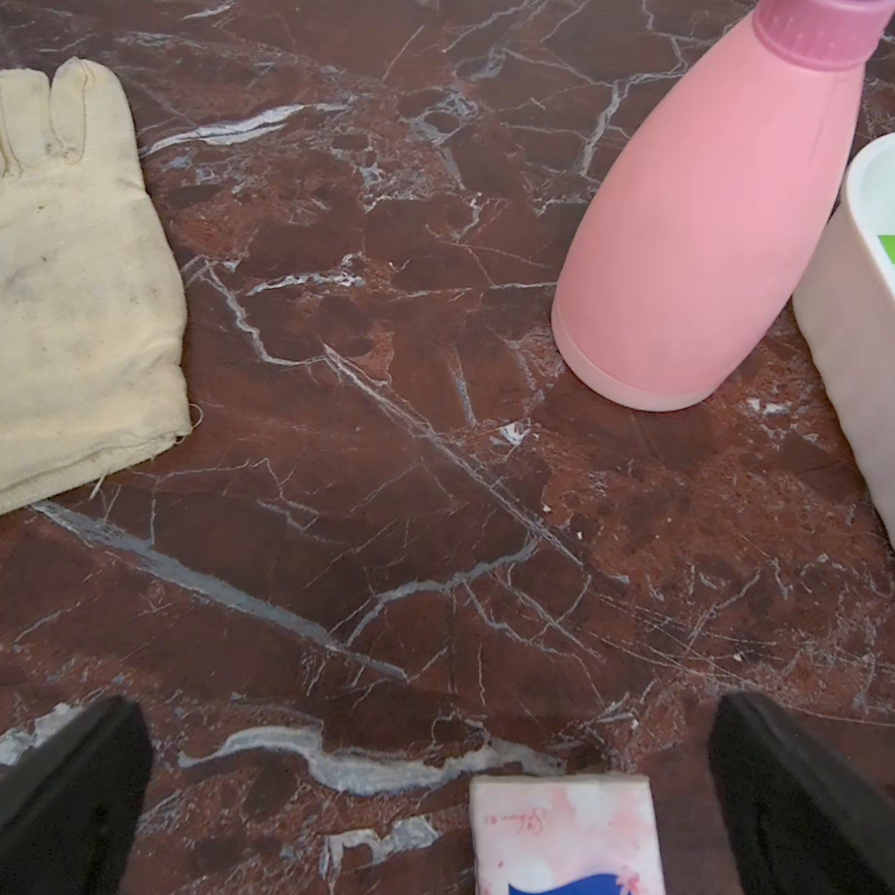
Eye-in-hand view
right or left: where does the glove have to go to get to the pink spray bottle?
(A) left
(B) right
B
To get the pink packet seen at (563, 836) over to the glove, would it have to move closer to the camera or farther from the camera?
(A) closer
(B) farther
B
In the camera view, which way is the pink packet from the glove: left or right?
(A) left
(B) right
B
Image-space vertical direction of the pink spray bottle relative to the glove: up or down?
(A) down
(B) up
B
